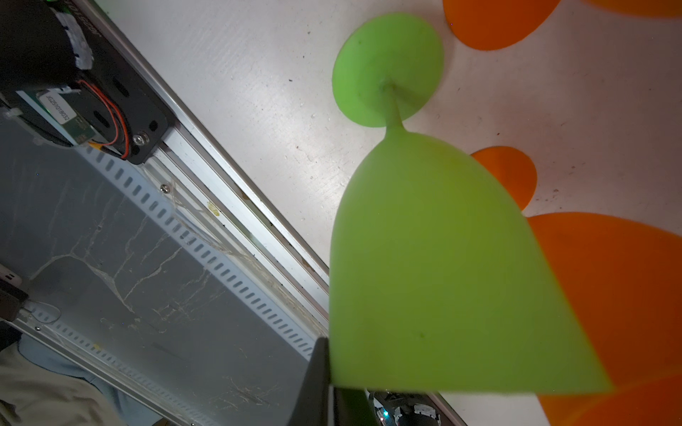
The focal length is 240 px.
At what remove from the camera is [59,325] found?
409 mm

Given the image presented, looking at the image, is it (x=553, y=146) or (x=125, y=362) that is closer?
(x=553, y=146)

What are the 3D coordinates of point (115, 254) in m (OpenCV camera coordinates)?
(-0.281, 0.051, 0.313)

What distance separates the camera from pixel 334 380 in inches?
2.77

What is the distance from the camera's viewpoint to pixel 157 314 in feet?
1.188

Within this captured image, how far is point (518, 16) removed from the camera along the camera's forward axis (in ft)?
0.516

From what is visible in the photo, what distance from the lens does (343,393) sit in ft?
0.218

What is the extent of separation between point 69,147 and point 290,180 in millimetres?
236

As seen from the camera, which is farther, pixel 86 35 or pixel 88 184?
pixel 88 184

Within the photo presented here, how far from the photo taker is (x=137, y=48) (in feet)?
0.650

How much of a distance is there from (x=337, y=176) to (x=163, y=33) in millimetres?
177

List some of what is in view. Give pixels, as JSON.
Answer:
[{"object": "green wine glass", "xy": [443, 258]}, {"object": "orange glasses", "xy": [627, 294]}]

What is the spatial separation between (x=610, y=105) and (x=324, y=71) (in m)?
0.213

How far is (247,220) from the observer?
264 mm

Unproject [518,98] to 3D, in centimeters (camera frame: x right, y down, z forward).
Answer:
(14.3, -8.1, 18.0)

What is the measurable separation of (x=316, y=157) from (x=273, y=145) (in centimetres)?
4.1

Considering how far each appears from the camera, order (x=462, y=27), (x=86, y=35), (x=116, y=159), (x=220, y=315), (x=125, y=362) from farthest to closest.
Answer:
(x=125, y=362) > (x=220, y=315) > (x=116, y=159) > (x=86, y=35) > (x=462, y=27)

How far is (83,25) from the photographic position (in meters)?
0.188
